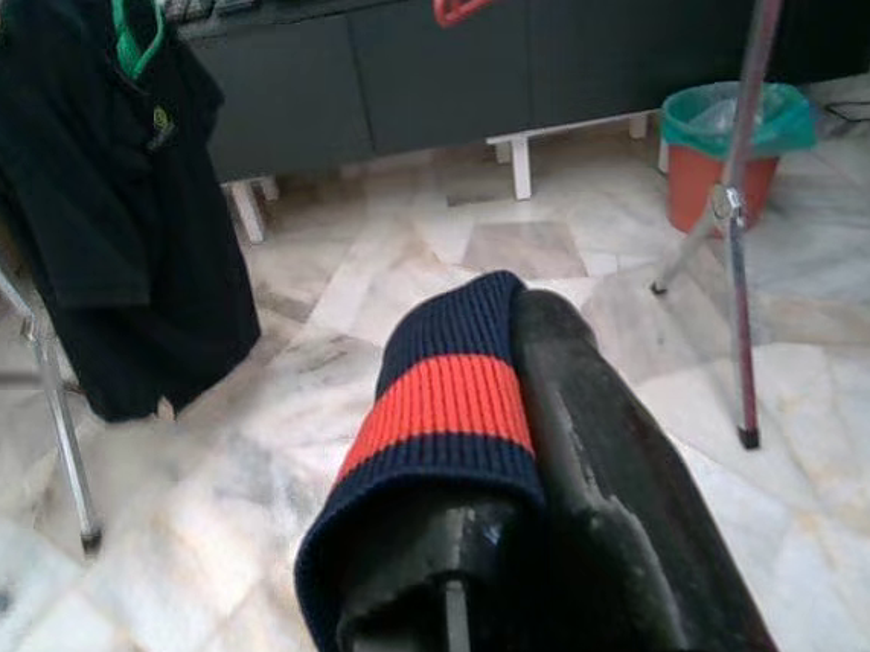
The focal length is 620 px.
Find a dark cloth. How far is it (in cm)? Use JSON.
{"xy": [92, 156], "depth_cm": 76.4}
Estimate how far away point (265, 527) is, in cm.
97.8
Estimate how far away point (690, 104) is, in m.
1.333
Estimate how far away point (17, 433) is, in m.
1.242
